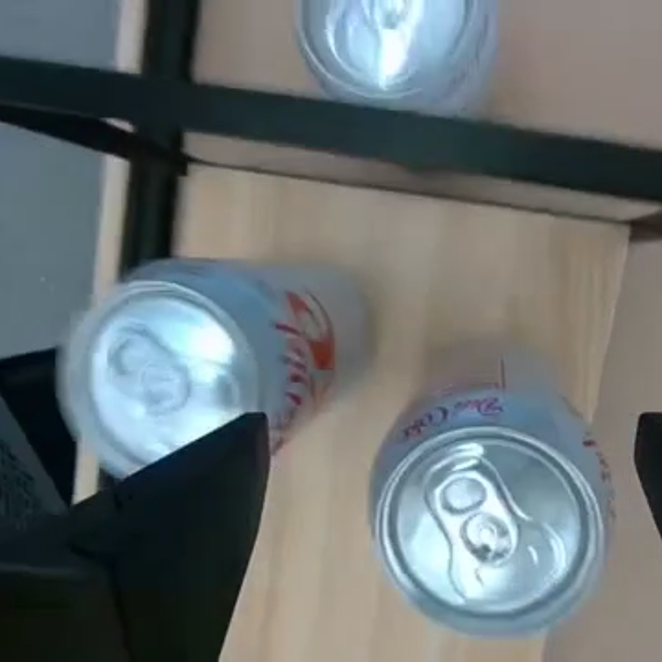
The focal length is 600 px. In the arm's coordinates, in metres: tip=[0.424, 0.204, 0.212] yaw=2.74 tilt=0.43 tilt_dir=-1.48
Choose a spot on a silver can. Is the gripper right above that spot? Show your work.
Silver can: pixel (490, 506)
Spot straight below the gripper: (471, 424)
Gap right in the image ~ 0.004 m
Gap up in the image ~ -0.019 m
Image right, in the arm's axes = (cos(yaw), sin(yaw)) = (cos(2.74), sin(2.74)) = (-0.920, 0.391)
Image up, in the arm's axes = (-sin(yaw), cos(yaw)) = (-0.391, -0.920)
Move = gap right * image right + gap up * image up = 0.004 * (-0.920, 0.391) + (-0.019) * (-0.391, -0.920) = (0.004, 0.019) m
Target = tip + move = (0.424, 0.204) + (0.004, 0.019) = (0.428, 0.223) m
Distance to move = sqrt(0.004**2 + 0.019**2) = 0.019 m
Lined up (within 0.02 m)? 0.019 < 0.02, so yes
